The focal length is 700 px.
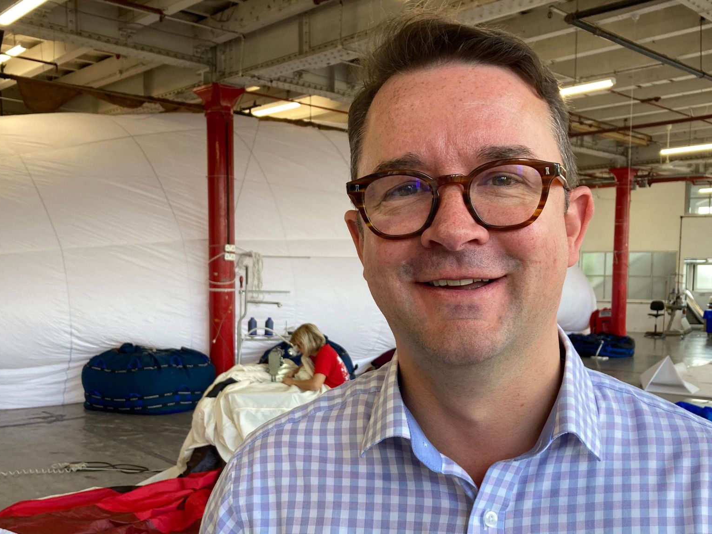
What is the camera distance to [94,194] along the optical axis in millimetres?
9504

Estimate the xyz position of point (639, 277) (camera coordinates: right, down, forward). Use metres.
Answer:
(9.67, 0.36, 23.68)

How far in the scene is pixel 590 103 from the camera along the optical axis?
1436cm

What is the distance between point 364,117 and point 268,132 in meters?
10.6

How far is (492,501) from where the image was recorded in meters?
1.00

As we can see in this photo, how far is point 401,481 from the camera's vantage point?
1063 mm

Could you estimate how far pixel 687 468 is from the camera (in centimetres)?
100

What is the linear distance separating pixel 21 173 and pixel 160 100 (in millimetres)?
2482

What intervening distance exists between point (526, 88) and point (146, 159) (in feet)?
32.1

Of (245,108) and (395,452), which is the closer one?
(395,452)

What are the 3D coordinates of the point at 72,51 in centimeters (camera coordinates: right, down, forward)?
(-469, -357, 1170)

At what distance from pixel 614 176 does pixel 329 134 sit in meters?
9.43

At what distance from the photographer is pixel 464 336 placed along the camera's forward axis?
0.99 m

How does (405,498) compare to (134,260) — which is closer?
(405,498)

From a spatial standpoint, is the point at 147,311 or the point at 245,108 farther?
the point at 245,108

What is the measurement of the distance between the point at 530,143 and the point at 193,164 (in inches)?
389

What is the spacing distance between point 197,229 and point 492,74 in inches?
367

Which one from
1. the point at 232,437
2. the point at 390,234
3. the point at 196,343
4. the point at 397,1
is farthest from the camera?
the point at 196,343

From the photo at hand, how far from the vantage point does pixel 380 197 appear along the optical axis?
1.07 metres

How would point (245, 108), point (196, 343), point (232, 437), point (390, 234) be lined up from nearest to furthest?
point (390, 234) → point (232, 437) → point (196, 343) → point (245, 108)

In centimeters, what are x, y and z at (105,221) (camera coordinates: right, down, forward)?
(-334, -61, 945)

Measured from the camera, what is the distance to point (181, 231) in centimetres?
999

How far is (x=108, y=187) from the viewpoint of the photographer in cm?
965
